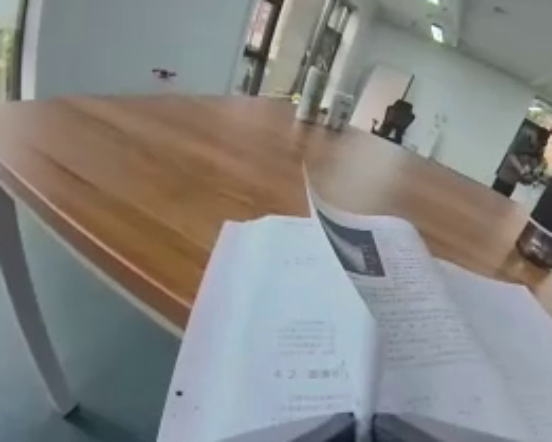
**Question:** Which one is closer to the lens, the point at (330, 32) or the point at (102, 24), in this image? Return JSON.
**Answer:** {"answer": "point at (102, 24)"}

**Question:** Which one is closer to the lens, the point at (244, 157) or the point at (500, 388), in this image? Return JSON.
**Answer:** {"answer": "point at (500, 388)"}

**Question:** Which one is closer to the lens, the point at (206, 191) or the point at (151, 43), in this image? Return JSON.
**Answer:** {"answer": "point at (206, 191)"}

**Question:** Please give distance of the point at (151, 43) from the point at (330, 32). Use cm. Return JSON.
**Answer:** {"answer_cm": 406.2}

